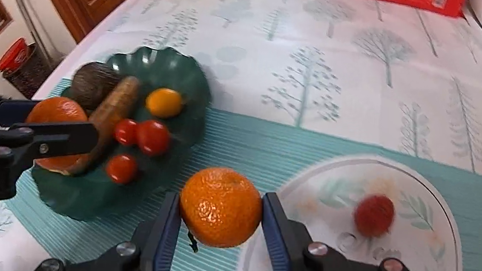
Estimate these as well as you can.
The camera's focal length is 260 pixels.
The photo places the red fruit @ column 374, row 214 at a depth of 0.16 meters.
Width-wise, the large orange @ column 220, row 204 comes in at 0.04 meters.
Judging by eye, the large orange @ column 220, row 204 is 0.11 meters from the camera.
